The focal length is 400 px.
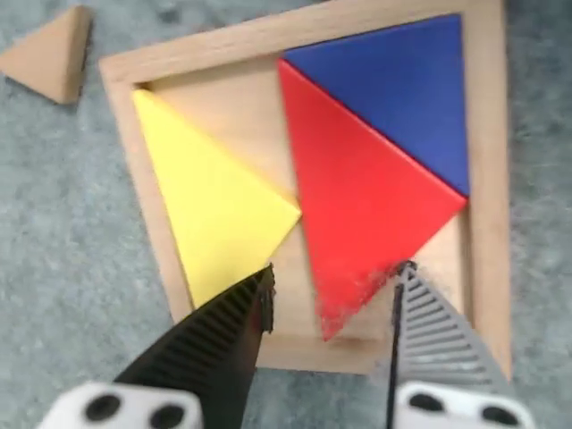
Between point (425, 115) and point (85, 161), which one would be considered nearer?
point (425, 115)

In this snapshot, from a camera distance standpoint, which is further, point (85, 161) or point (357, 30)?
point (85, 161)

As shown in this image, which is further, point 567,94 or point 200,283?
point 200,283

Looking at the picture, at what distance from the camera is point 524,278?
0.422 ft

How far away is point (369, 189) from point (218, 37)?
2.59 inches

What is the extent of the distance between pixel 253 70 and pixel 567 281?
4.65 inches

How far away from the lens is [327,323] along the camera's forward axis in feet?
0.477

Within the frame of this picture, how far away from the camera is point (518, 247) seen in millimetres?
126

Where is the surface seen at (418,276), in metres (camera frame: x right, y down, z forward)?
(0.037, 0.017, 0.112)

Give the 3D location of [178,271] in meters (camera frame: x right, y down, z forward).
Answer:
(-0.042, 0.023, 0.159)

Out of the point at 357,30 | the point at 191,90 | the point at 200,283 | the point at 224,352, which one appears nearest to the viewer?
the point at 224,352

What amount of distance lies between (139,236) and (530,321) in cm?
14.8

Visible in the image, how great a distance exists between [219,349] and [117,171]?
9.8 centimetres

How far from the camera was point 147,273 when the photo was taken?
6.91 inches

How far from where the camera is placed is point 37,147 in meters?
0.171

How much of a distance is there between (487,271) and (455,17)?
7.4cm

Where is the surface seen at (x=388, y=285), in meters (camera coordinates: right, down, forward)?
(0.035, 0.024, 0.136)

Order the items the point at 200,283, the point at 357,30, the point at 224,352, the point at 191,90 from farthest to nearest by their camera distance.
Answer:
the point at 200,283 → the point at 191,90 → the point at 357,30 → the point at 224,352

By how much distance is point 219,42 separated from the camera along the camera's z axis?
0.411 feet

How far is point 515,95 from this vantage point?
0.369ft

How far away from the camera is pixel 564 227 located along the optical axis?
0.121 meters

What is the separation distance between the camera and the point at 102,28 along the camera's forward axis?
0.144 meters

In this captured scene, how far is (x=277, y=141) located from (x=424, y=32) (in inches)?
2.08
